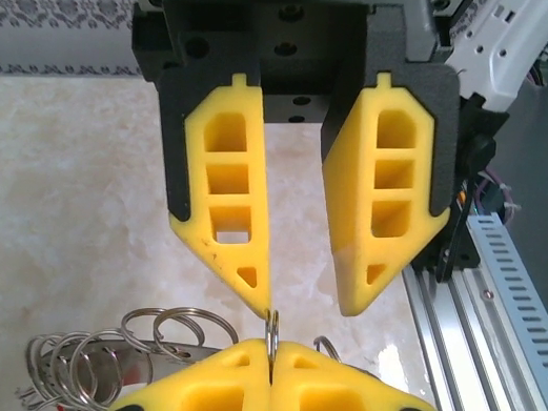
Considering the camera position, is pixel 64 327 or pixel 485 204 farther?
pixel 485 204

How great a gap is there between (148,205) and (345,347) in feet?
0.846

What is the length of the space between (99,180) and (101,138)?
0.253 feet

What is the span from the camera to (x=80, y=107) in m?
0.572

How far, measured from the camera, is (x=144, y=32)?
0.127 m

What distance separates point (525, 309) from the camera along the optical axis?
397 mm

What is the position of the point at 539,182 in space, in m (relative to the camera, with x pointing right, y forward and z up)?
(0.329, 0.514, 0.029)

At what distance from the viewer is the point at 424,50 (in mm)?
109

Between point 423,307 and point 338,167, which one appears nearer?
point 338,167

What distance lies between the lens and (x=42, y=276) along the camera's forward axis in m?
0.395

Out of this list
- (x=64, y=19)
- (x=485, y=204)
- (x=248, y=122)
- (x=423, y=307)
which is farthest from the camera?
(x=64, y=19)

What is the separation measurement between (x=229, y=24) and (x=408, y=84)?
0.050m

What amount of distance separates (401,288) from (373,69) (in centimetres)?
33.6

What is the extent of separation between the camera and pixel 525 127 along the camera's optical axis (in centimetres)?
58.6

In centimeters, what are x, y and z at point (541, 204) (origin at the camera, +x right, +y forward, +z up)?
(31.7, 49.0, 0.1)

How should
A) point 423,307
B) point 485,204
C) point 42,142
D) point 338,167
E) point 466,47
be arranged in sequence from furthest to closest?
point 42,142 > point 485,204 > point 423,307 > point 466,47 > point 338,167

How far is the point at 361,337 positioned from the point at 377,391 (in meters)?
0.321

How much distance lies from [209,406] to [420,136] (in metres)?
0.082

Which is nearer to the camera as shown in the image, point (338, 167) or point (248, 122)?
point (248, 122)

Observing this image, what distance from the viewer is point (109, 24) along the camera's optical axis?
25.23 inches

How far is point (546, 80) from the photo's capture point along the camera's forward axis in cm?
66.6

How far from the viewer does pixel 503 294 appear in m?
0.407

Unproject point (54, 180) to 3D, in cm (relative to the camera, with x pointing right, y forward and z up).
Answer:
(-25.8, 48.0, 3.0)
